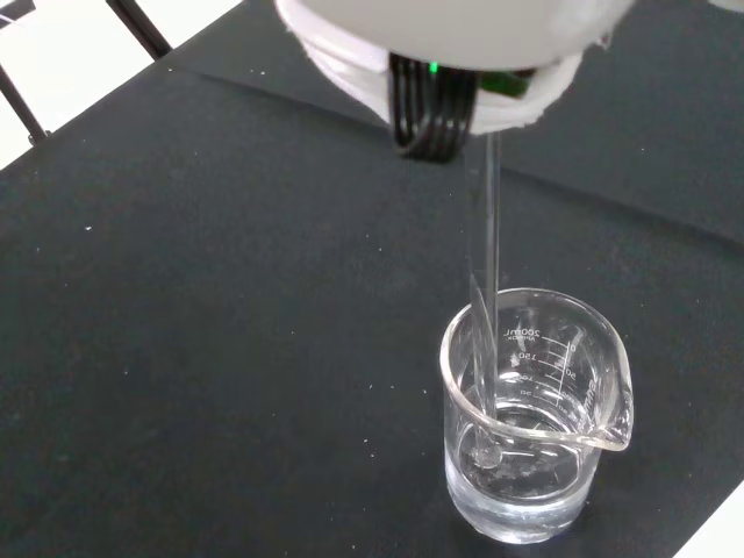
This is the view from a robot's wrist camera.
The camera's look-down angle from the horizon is 48°.
